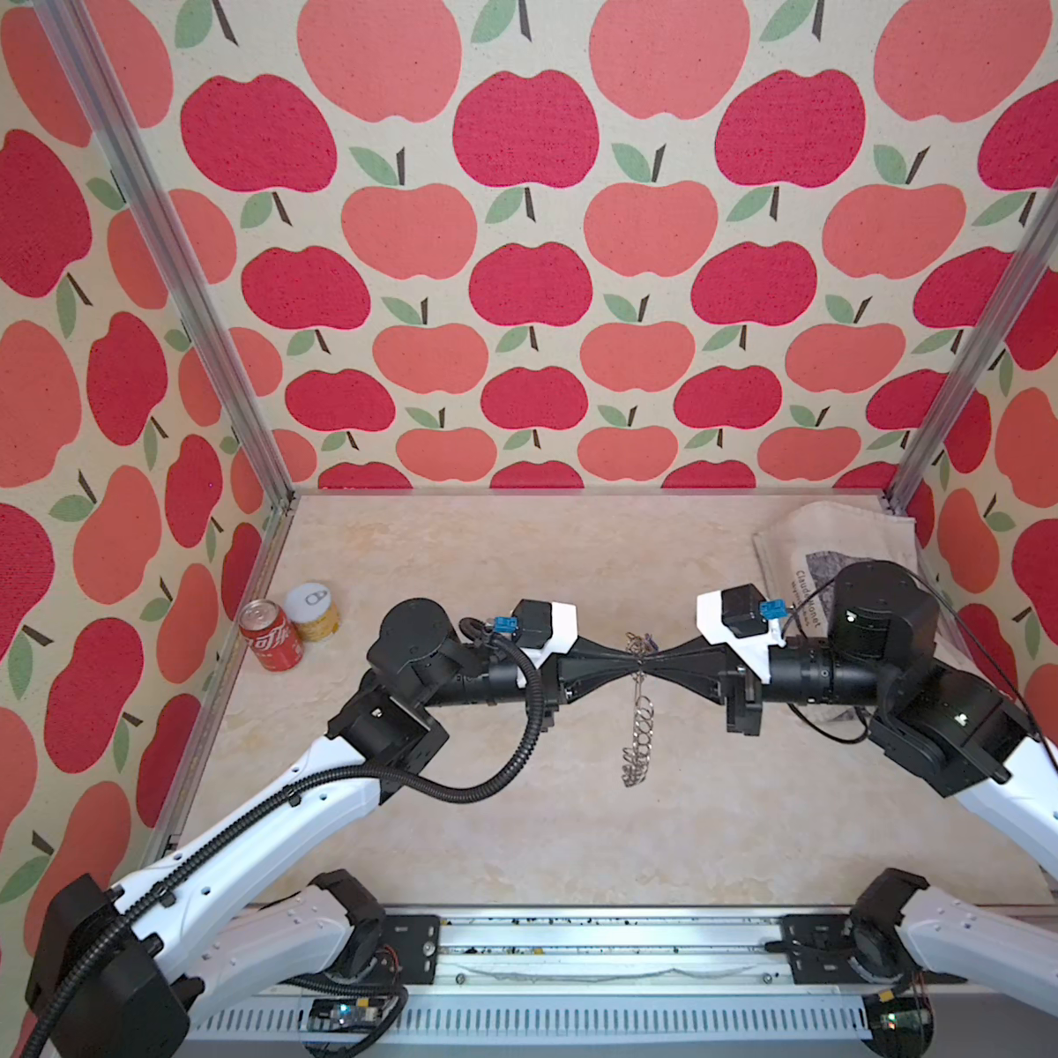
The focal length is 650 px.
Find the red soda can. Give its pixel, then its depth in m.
(275, 640), 0.931 m
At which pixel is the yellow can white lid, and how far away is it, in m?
(310, 606), 1.012 m
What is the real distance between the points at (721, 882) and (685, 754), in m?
0.166
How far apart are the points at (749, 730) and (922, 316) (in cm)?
80.4
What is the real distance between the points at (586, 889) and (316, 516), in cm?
80.3
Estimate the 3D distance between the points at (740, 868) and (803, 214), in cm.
88.3
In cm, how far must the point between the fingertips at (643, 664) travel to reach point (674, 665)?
3.5
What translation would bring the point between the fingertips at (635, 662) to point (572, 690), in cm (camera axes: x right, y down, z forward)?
-5.7, 2.8, 0.8
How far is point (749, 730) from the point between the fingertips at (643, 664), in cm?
10.6
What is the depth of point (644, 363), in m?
1.084
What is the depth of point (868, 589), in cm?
47.9
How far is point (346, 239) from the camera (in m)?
0.927
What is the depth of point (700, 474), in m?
1.249
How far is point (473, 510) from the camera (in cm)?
121.7
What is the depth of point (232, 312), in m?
1.003
